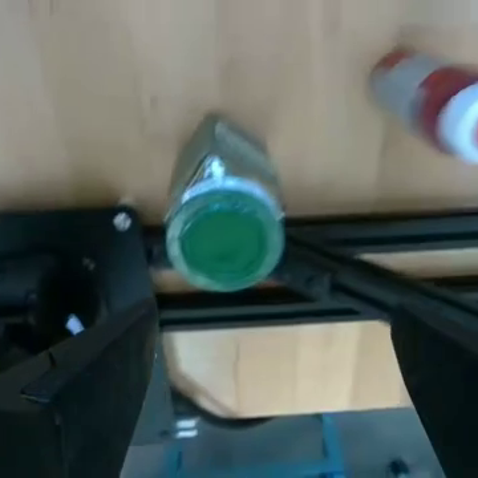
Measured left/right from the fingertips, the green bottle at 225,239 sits 14 millimetres to the left.
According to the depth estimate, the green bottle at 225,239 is 166 millimetres from the camera.
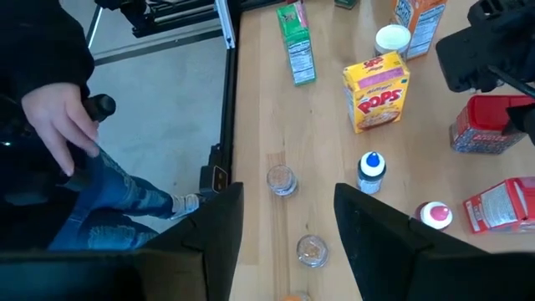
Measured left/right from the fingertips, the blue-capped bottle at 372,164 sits 115 millimetres to the right.
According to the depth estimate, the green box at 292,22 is 411 millimetres from the camera.
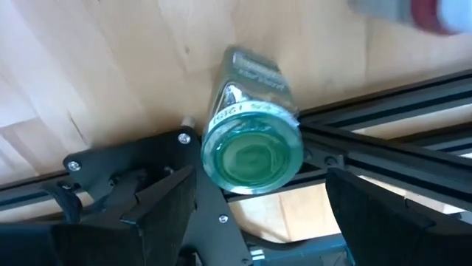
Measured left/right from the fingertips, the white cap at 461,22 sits 74 millimetres to the right.
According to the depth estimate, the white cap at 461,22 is 89 millimetres from the camera.
